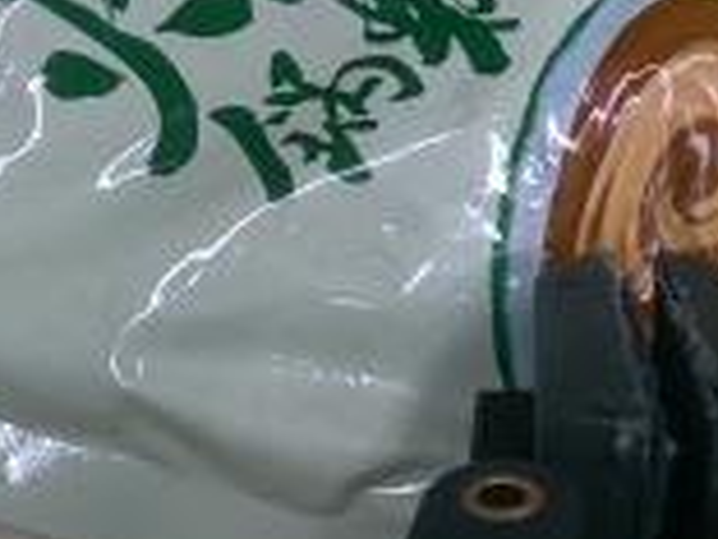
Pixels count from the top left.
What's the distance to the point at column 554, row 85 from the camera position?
11.4 centimetres

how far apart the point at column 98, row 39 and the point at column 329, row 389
5.0 centimetres

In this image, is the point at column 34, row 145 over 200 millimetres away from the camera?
No

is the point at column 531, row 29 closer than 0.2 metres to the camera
Yes

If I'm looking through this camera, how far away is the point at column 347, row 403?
10.7 centimetres

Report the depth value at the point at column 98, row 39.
12.3 centimetres

